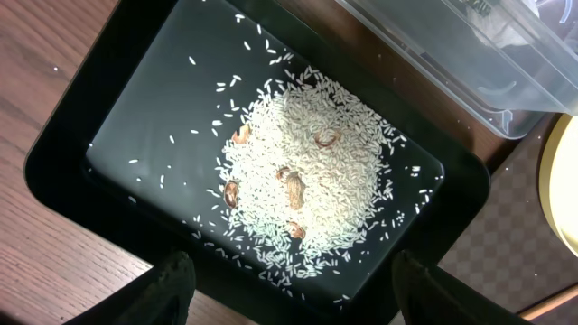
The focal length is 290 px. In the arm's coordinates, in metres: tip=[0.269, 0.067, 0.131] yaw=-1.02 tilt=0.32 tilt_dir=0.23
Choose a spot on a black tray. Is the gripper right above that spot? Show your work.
Black tray: at (167, 84)
Going straight down, the gripper lands at: (272, 179)
Gap right in the image ≈ -0.076 m
Gap up in the image ≈ 0.070 m
Image right, in the arm's axes = (cos(yaw), sin(yaw)) = (cos(-1.02), sin(-1.02)) = (0.523, -0.852)
Image up, in the arm's axes = (-sin(yaw), cos(yaw)) = (0.852, 0.523)
Move = gap right × image right + gap up × image up = -0.076 × (0.523, -0.852) + 0.070 × (0.852, 0.523) = (0.020, 0.101) m
Target = tip + move = (0.269, 0.067) + (0.020, 0.101) = (0.289, 0.168) m
Distance to move = √(0.020² + 0.101²) = 0.103 m
Lined up (within 0.02 m)? 0.103 ≥ 0.02, so no
